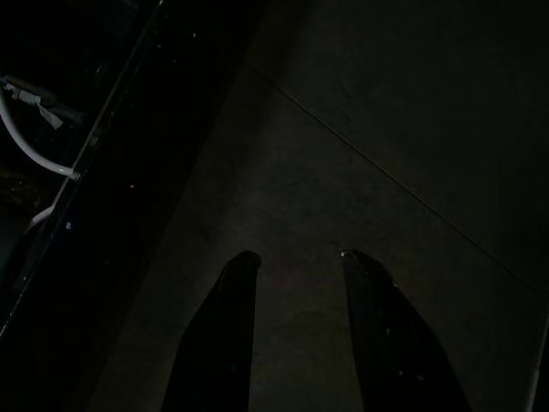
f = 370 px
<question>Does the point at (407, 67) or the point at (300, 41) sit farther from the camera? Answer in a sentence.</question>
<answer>The more distant is the point at (407, 67).</answer>
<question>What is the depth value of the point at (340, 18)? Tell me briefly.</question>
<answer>About 428 millimetres from the camera.</answer>
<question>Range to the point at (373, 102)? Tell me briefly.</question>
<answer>About 451 millimetres from the camera.</answer>
